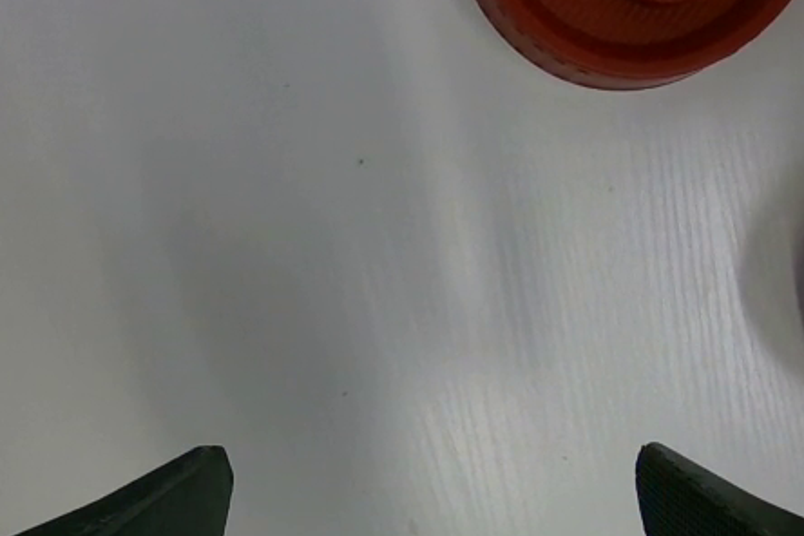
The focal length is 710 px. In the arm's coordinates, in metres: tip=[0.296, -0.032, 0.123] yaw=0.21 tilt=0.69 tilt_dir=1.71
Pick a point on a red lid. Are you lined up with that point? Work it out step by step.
Red lid: at (643, 17)
Going straight down, the gripper lands at: (414, 371)
Error right in the picture ≈ 0.073 m
Error up in the picture ≈ 0.114 m
Picture right, in the arm's axes = (cos(yaw), sin(yaw)) = (cos(0.21), sin(0.21)) = (0.978, 0.208)
Picture up, in the arm's axes = (-sin(yaw), cos(yaw)) = (-0.208, 0.978)
Move = error right × picture right + error up × picture up = 0.073 × (0.978, 0.208) + 0.114 × (-0.208, 0.978) = (0.048, 0.127) m
Goal = tip + move = (0.296, -0.032) + (0.048, 0.127) = (0.344, 0.095) m
Distance to move = √(0.048² + 0.127²) = 0.136 m
Lined up (within 0.02 m)? 0.136 ≥ 0.02, so no
